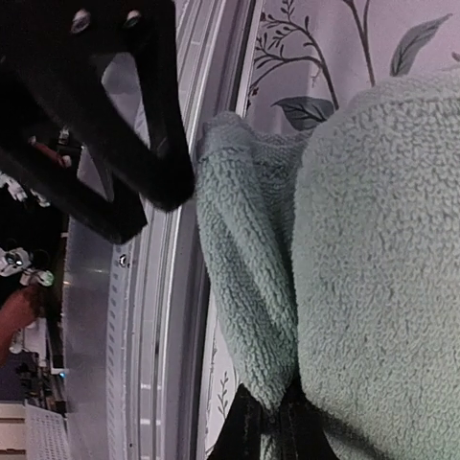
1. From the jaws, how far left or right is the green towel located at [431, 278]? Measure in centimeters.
3.5 cm right
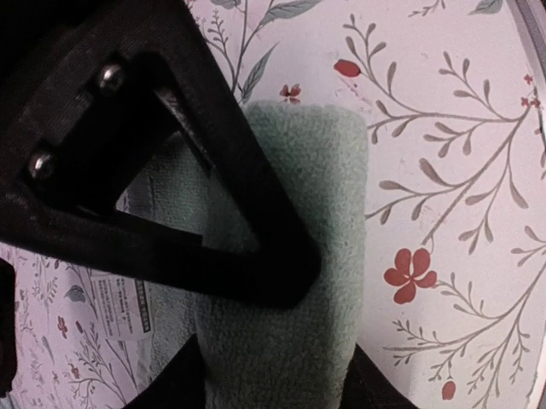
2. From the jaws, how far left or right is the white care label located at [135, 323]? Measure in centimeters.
7.1 cm left
